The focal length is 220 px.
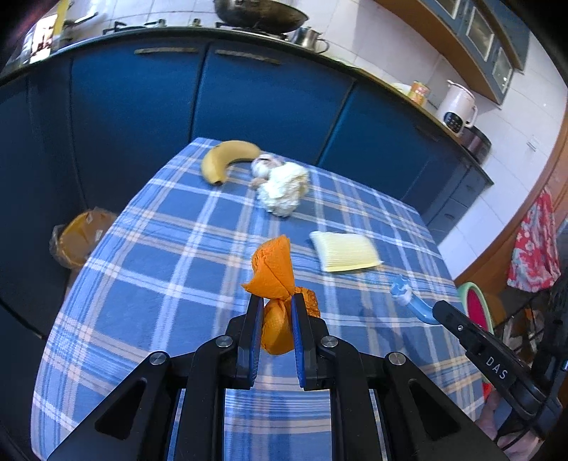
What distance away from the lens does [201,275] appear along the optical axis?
0.196 m

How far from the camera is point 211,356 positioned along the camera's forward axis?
2.56 inches

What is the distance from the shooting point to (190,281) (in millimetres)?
188

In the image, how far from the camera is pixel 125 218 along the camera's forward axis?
0.208m

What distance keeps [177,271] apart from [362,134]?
0.637 metres

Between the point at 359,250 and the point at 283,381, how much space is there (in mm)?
179

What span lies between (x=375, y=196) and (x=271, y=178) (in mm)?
284

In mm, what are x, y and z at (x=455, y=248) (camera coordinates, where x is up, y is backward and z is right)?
(-41, -1185, 1249)

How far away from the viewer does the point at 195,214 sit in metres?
0.248

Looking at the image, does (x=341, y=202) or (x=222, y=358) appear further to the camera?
(x=341, y=202)

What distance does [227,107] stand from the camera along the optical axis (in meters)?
0.454

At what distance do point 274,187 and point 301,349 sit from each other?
21.3cm

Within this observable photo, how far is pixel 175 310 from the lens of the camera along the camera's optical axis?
0.541ft

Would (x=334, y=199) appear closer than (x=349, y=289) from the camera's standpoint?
No

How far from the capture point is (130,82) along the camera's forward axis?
320 mm

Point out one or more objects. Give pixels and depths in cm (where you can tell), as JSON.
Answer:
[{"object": "banana", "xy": [227, 160], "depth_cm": 32.3}, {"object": "crumpled orange wrapper", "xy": [275, 280], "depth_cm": 11.3}, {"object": "crumpled white paper ball", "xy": [284, 190], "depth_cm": 25.5}, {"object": "yellow sponge cloth", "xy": [343, 250], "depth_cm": 25.2}, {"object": "blue checked tablecloth", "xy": [160, 255], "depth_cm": 19.4}, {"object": "plastic bag", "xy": [76, 241]}]

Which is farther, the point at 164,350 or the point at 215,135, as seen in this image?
the point at 215,135

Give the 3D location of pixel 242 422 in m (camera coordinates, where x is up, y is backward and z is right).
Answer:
(-0.132, -0.118, -0.027)
